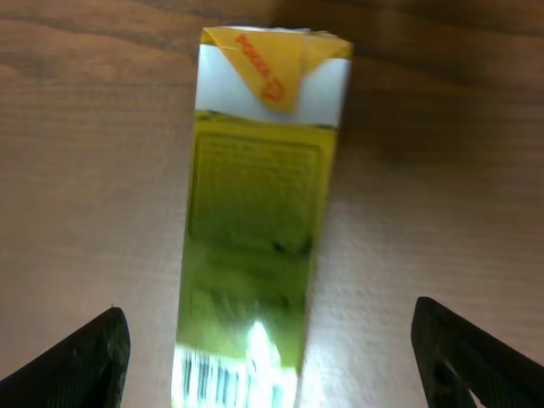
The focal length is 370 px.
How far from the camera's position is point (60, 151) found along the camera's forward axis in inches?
6.16

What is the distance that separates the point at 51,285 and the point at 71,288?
10mm

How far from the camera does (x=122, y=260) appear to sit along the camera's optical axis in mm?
161

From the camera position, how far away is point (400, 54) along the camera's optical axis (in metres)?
0.14

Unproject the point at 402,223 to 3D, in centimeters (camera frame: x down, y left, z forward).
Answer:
(0.8, -5.1, 14.5)

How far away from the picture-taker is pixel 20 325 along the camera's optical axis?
0.17 meters

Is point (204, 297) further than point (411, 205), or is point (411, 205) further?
point (411, 205)

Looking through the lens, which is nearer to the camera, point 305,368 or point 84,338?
point 84,338

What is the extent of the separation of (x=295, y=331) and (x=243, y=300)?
15 millimetres

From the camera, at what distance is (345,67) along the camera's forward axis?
0.09 meters

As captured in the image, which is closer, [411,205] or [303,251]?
[303,251]

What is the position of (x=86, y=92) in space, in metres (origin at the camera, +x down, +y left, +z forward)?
(-0.047, 0.078, 0.151)

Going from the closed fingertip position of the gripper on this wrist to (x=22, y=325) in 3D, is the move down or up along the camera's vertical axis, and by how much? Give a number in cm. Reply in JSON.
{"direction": "down", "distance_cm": 2.4}

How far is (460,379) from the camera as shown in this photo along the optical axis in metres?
0.08

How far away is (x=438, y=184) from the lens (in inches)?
5.54

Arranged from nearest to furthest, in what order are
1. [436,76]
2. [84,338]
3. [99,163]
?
[84,338] < [436,76] < [99,163]

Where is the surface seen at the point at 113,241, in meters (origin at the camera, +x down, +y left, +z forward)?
(0.017, 0.070, 0.160)

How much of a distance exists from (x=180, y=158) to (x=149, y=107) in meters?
0.03

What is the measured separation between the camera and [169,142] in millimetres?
150

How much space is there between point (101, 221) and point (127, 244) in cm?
1.5

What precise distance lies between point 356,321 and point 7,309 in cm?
16.3

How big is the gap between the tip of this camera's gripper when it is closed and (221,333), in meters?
0.01

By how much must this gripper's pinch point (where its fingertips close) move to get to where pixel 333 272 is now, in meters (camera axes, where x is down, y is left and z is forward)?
(-0.007, -0.028, 0.056)

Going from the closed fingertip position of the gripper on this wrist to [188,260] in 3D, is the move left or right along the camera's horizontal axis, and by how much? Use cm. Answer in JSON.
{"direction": "left", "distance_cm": 1.8}

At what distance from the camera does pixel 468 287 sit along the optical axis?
0.476 ft

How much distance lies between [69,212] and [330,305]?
0.395ft

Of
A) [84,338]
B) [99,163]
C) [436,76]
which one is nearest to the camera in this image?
[84,338]
